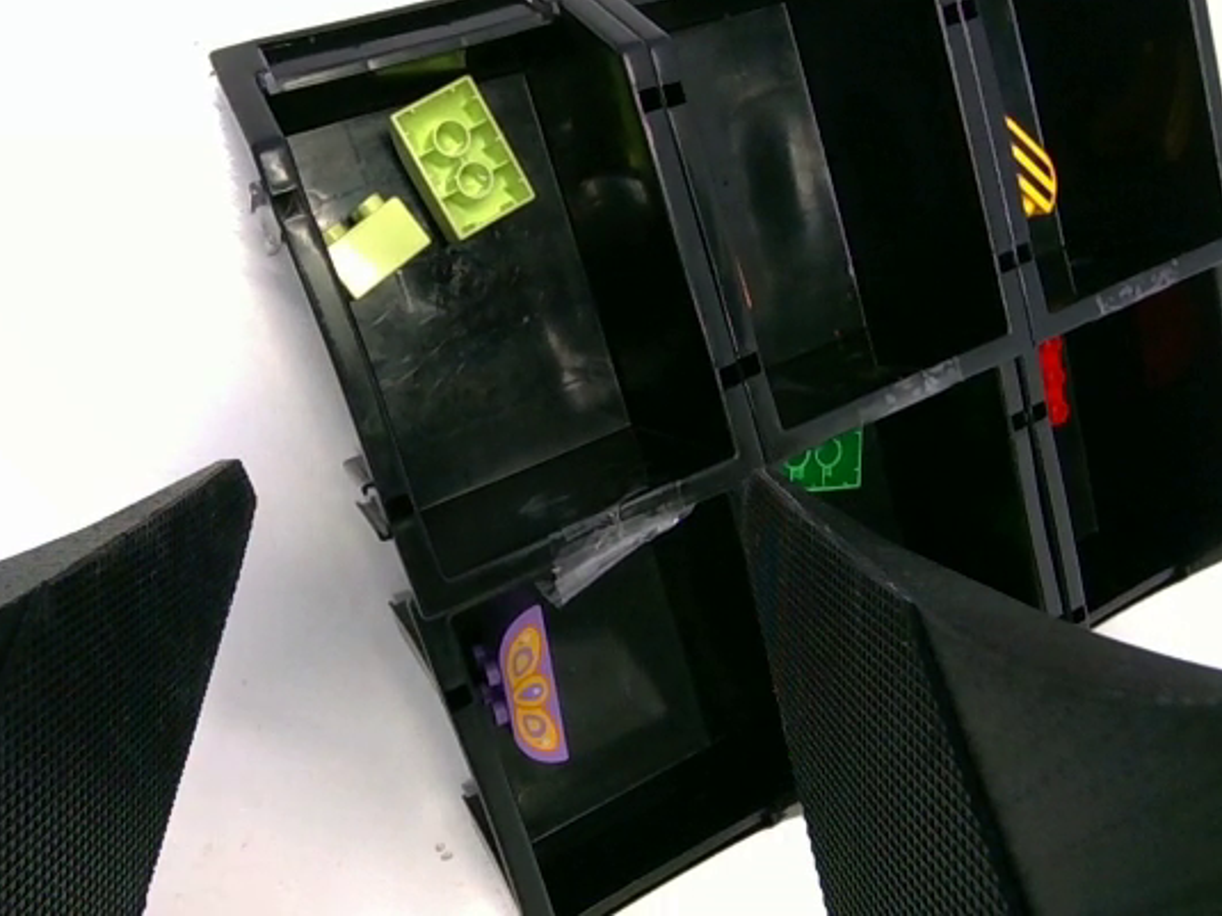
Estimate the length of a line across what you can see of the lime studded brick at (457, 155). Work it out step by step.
Physical span ≈ 4.9 cm
Opposite edges: (425, 96), (495, 222)
Apparent span = √((495 − 425)² + (222 − 96)²) = 144 px
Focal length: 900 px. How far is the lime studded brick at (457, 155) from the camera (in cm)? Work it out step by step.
Depth = focal length × physical span ÷ apparent span = 900 × 4.9 ÷ 144 = 30.6 cm
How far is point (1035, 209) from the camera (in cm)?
38.4
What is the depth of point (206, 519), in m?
0.132
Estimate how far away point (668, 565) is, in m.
0.365
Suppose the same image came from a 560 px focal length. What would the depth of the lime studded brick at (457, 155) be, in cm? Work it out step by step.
Depth = focal length × physical span ÷ apparent span = 560 × 4.9 ÷ 144 = 19.1 cm
